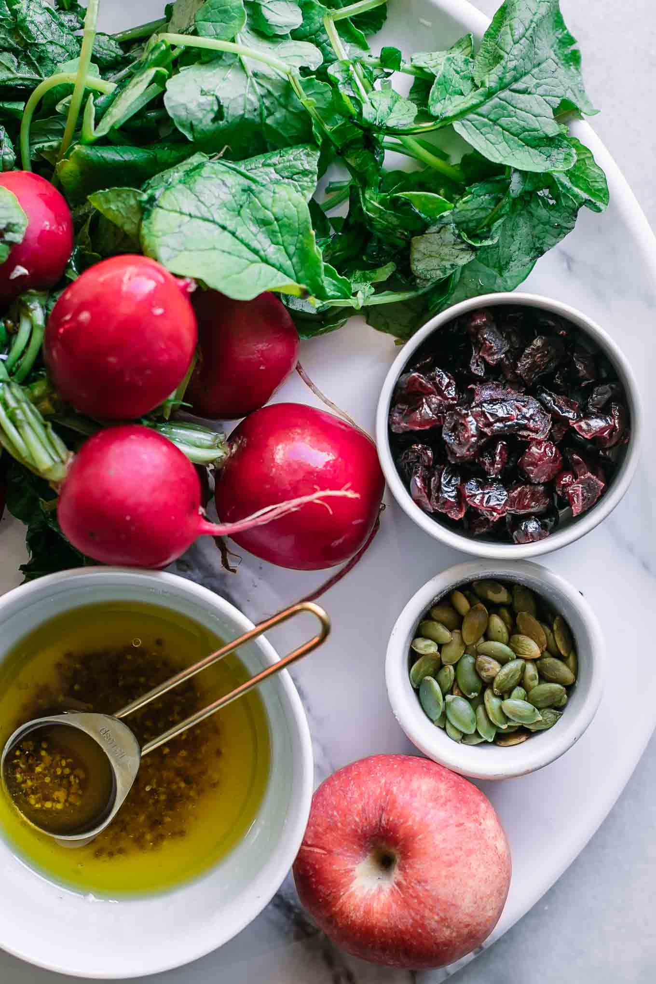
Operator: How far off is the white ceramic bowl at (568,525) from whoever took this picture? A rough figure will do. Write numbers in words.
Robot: Eighteen inches
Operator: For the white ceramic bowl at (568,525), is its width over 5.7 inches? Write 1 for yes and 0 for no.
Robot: 0
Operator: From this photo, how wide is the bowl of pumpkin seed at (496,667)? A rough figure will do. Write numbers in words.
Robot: Three inches
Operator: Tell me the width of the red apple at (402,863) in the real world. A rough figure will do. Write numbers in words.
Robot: Three inches
